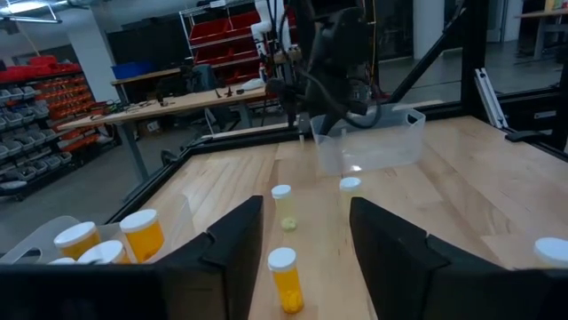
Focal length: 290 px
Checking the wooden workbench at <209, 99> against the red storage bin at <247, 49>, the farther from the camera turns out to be the red storage bin.
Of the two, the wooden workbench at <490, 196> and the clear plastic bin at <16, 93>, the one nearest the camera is the wooden workbench.
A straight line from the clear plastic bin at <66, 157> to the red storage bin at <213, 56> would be 2.412 m long.
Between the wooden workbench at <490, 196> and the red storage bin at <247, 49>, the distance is 3.510 m.
